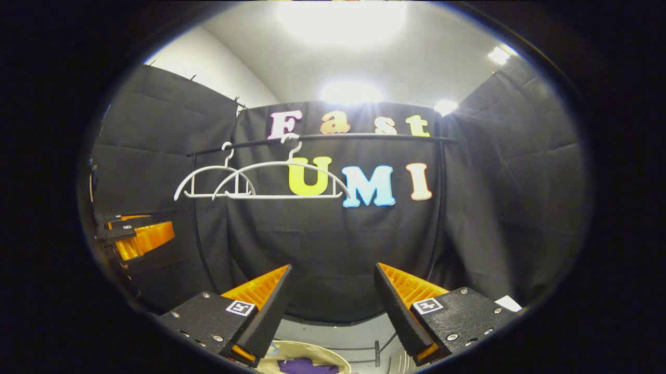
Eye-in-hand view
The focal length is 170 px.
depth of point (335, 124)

118.6 centimeters

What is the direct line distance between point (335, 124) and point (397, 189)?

71.2 centimeters

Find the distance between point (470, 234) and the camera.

65.0 centimeters

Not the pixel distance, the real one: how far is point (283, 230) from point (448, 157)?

132.6 centimeters

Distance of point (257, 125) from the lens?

118.9 centimeters

